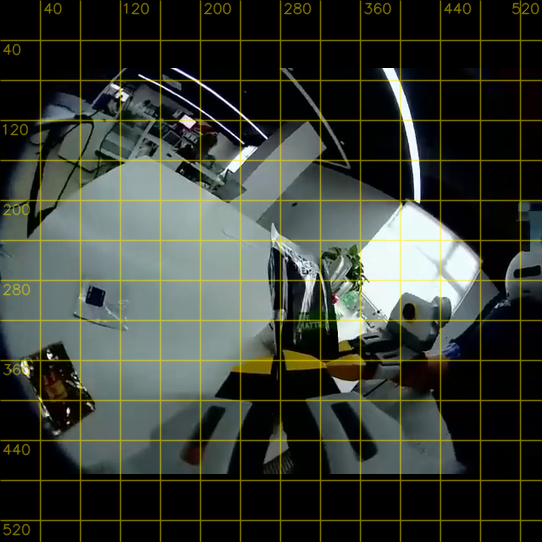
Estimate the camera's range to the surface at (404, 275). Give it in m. 2.16
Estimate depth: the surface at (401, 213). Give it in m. 2.38
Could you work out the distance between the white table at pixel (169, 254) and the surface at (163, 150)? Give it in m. 2.24
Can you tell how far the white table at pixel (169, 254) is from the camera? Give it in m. 0.27
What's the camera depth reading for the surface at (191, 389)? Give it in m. 0.13
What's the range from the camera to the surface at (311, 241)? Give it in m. 3.19
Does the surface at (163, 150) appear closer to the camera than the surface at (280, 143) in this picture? yes
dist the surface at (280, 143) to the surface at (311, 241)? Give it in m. 1.89
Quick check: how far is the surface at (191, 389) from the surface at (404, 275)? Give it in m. 2.87
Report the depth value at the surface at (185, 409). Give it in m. 0.11
